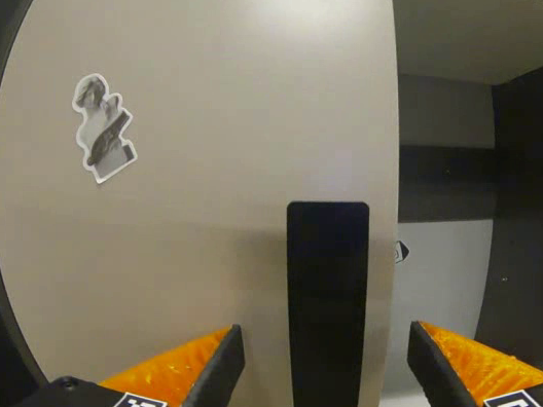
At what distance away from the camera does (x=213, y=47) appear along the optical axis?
0.493 ft

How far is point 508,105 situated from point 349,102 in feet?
1.131

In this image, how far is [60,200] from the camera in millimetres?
158

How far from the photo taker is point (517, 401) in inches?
2.19

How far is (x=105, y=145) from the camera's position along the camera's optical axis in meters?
0.154

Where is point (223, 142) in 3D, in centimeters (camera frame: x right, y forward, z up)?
(-2.4, 15.4, 3.3)

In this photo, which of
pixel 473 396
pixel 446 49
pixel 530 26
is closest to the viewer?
pixel 473 396

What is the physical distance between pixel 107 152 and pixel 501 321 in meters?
0.494

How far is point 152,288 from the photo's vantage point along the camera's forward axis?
0.528 ft

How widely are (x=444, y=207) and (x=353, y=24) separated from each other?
353mm

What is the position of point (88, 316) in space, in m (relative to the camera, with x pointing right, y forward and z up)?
(-0.111, 0.163, -0.075)

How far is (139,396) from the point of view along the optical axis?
0.262 ft

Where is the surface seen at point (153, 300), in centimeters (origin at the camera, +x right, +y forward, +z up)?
(-6.4, 16.2, -5.8)

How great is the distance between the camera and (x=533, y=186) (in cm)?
29.7

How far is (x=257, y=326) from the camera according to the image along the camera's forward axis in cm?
16.3

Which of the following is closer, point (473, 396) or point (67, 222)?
point (473, 396)

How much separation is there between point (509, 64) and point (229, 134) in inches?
13.91

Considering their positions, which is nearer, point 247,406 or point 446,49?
point 247,406

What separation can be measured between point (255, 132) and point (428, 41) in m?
0.259

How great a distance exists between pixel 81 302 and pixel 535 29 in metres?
0.423

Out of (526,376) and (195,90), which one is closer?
(526,376)

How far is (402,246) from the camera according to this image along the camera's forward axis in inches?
16.58

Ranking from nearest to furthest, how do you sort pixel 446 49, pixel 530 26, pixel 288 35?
pixel 288 35
pixel 530 26
pixel 446 49
